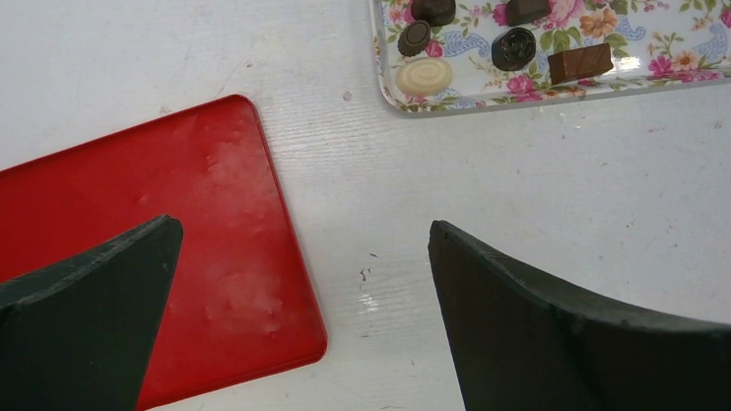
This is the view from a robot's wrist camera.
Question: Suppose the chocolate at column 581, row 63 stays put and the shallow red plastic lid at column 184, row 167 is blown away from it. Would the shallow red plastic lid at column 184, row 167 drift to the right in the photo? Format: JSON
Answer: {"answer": "no"}

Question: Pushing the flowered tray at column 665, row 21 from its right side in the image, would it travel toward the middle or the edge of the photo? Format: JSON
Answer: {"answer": "the middle"}

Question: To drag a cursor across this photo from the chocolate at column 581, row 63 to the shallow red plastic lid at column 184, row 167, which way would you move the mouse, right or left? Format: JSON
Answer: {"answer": "left"}

